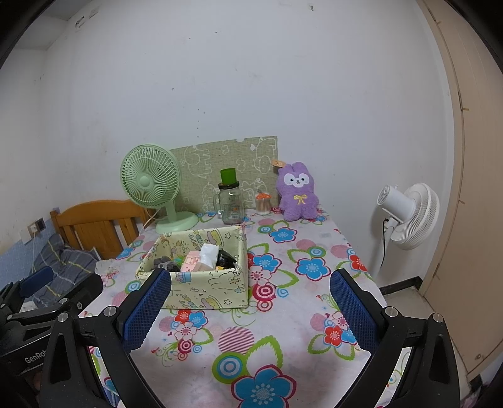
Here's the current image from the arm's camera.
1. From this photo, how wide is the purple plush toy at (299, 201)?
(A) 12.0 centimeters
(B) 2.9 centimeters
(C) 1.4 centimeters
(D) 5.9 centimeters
A
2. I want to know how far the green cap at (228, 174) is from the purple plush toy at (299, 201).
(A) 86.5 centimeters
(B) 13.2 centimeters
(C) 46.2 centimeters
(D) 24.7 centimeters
D
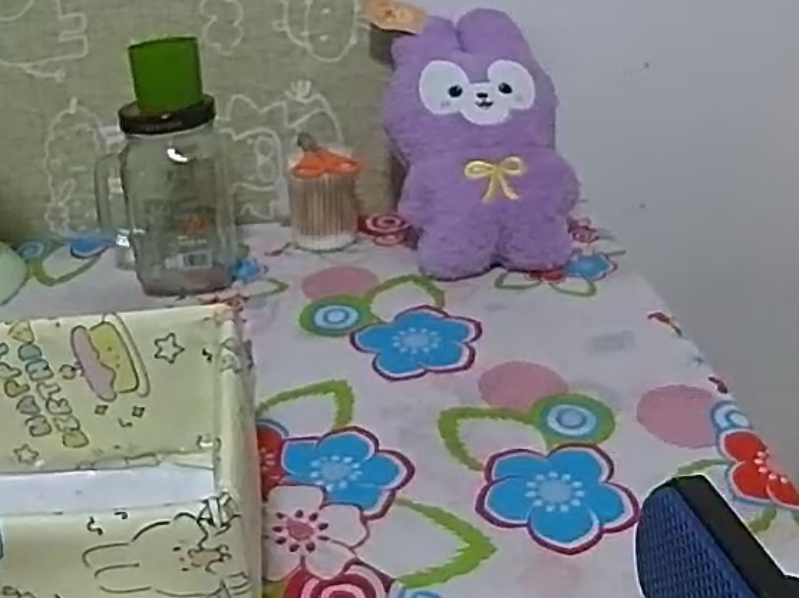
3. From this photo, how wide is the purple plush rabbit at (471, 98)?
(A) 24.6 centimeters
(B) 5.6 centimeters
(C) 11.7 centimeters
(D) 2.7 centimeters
C
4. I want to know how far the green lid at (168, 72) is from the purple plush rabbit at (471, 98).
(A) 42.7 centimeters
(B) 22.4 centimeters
B
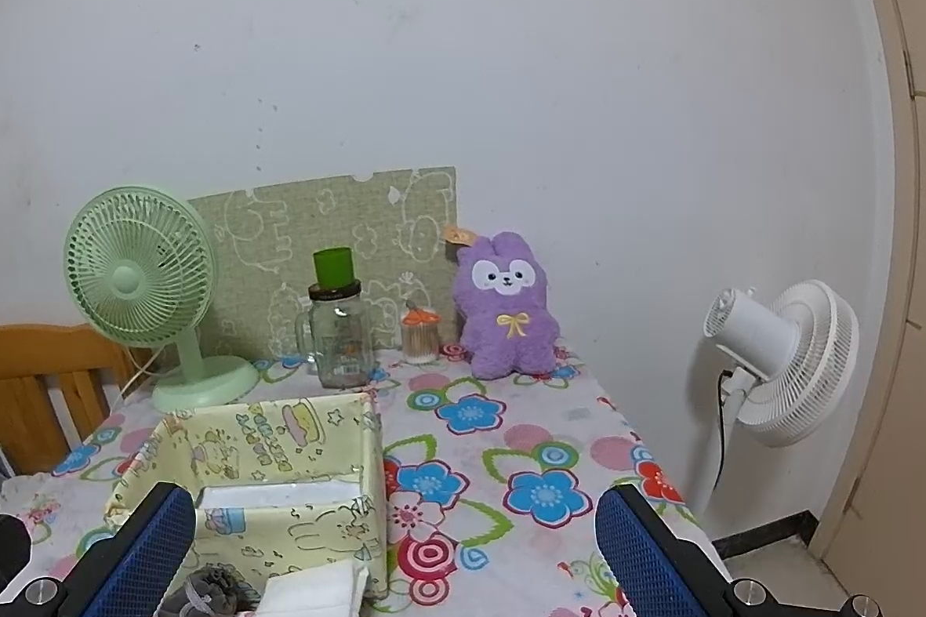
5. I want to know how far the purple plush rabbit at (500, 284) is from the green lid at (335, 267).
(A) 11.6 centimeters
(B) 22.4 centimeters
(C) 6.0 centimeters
B
